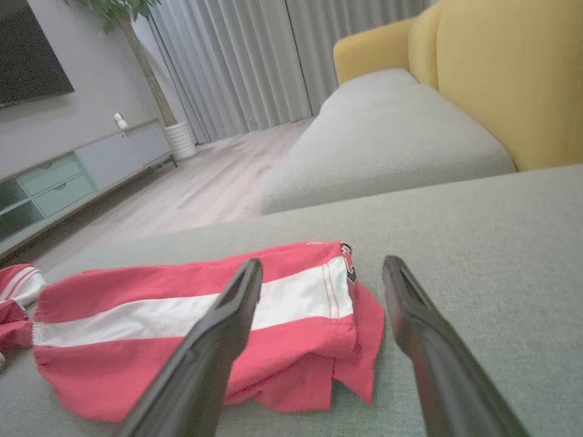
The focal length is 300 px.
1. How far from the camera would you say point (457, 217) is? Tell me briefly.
Approximately 31.2 centimetres.
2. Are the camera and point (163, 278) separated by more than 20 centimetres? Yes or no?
yes
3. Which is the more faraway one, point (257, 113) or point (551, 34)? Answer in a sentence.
Point (257, 113) sits farther back.
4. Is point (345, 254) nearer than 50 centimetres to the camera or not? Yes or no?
yes
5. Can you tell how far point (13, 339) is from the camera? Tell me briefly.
33.5 centimetres, roughly.
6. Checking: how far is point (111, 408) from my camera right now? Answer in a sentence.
It's roughly 21.1 centimetres from the lens.
